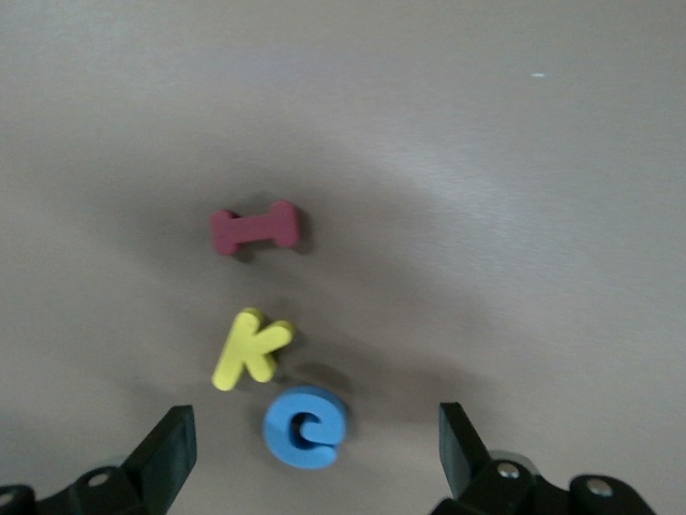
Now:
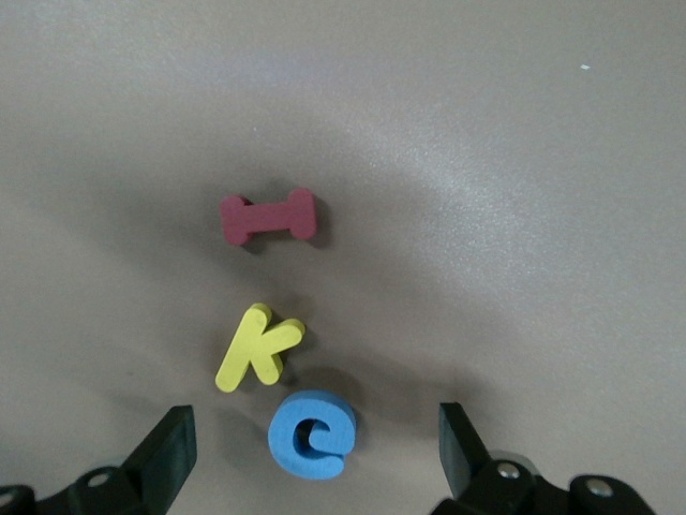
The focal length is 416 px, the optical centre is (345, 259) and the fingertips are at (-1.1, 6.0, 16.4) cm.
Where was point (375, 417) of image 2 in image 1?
[365, 408]
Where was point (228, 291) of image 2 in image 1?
[221, 296]
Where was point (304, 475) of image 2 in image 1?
[299, 465]
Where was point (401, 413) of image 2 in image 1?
[391, 405]
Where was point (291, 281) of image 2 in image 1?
[279, 286]
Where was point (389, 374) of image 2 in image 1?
[376, 369]
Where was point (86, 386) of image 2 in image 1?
[96, 381]
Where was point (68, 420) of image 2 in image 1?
[81, 410]
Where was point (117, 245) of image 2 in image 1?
[117, 257]
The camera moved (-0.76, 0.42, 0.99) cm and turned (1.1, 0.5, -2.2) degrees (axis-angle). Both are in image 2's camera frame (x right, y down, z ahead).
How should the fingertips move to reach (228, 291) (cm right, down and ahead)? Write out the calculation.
Match in image 1: (221, 296)
Lens distortion: small
With the camera's turn undone = (221, 296) rotated by (-1.1, -0.5, 2.2) degrees = (215, 299)
Shift in x = 215 − 228 = -13 px
Pixels from centre = 215 − 345 = -130 px
Depth = (focal length × move right − pixels from centre × move ahead) / shift = (416 × (-0.76) − (-130) × 0.99) / (-13) = (-316.16 − (-128.7)) / (-13) = -187.46 / (-13) = 14.4 cm
Right of the camera = (x − centre x) × depth / focal length = (228 − 345) × 14.4 / 416 = -4.0 cm
Down from the camera = (y − centre y) × depth / focal length = (291 − 259) × 14.4 / 416 = 1.1 cm
Offset = (right, down, depth) − fingertips = (-4.0, 1.1, 14.4) − (-1.1, 6.0, 16.4) = (-2.9, -4.9, -2.0) cm
Would the fingertips close on that exact spot? no
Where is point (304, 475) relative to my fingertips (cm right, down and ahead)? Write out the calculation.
Match in image 1: (299, 465)
Lens distortion: small
With the camera's turn undone = (299, 465) rotated by (-1.1, -0.5, 2.2) degrees = (287, 473)
Shift in x = 287 − 304 = -17 px
Pixels from centre = 287 − 345 = -58 px
Depth = (focal length × move right − pixels from centre × move ahead) / shift = (416 × (-0.76) − (-58) × 0.99) / (-17) = (-316.16 − (-57.42)) / (-17) = -258.74 / (-17) = 15.2 cm
Right of the camera = (x − centre x) × depth / focal length = (304 − 345) × 15.2 / 416 = -1.5 cm
Down from the camera = (y − centre y) × depth / focal length = (475 − 259) × 15.2 / 416 = 7.9 cm
Offset = (right, down, depth) − fingertips = (-1.5, 7.9, 15.2) − (-1.1, 6.0, 16.4) = (-0.4, 1.9, -1.2) cm
Would the fingertips close on that exact spot? no
